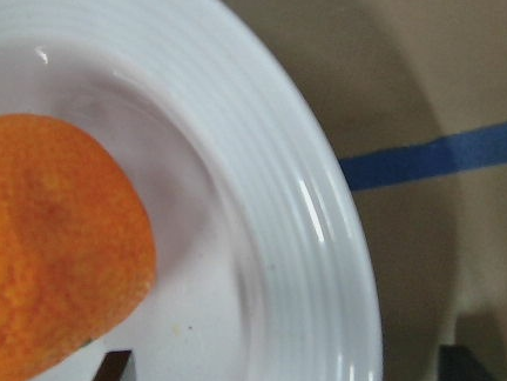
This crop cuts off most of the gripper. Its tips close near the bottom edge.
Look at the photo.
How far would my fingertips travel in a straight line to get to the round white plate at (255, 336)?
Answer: 1.3 centimetres.
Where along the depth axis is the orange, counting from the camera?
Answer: 13.3 centimetres.
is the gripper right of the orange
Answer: Yes.
